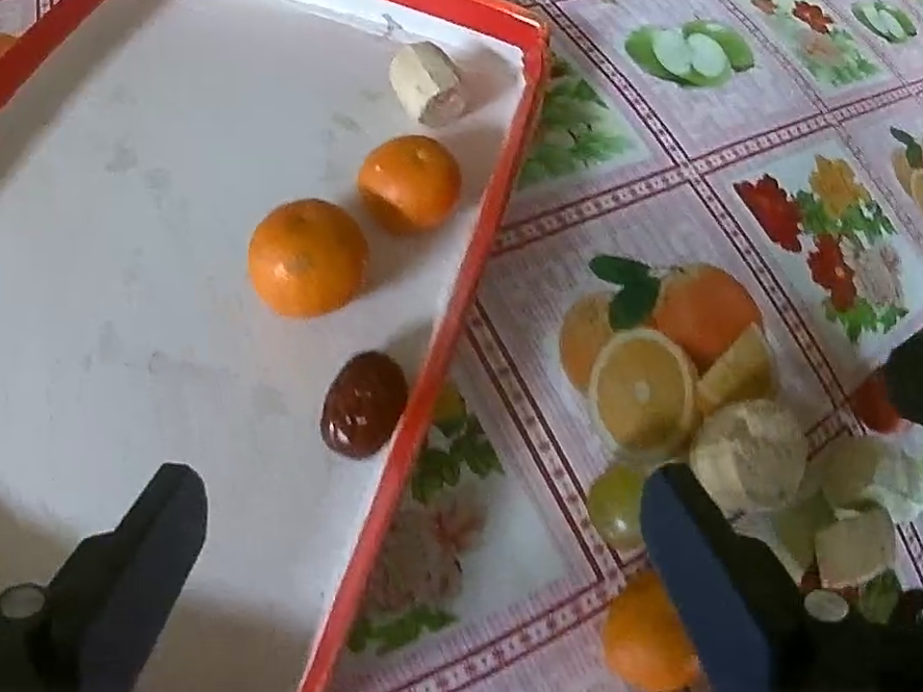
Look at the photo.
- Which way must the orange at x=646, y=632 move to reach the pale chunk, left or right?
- Left.
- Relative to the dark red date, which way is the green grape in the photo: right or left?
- Right.
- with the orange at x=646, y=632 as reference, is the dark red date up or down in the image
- Up.
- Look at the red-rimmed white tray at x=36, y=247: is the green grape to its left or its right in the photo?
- Right.
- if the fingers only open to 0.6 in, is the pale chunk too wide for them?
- Yes.
